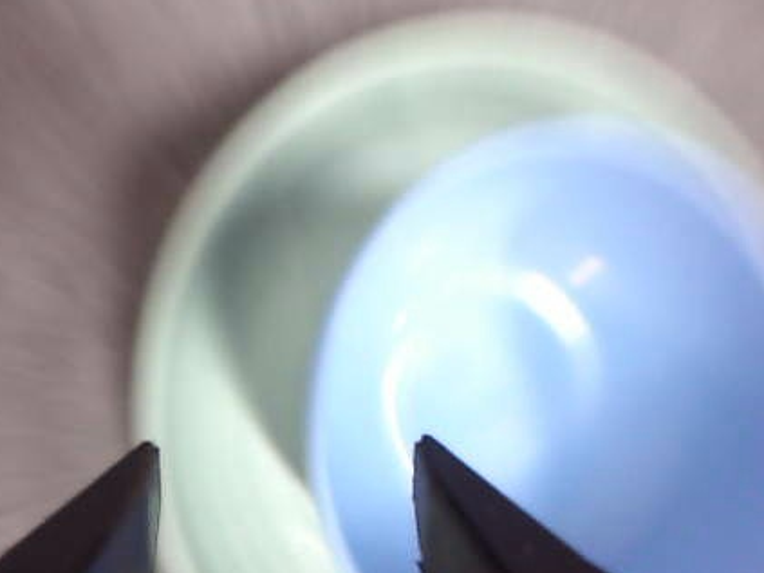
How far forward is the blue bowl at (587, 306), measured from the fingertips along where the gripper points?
Looks like 12.0 centimeters.
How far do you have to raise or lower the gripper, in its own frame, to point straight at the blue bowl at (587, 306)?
It's 2.6 centimeters down.
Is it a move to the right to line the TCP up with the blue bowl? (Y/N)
Y
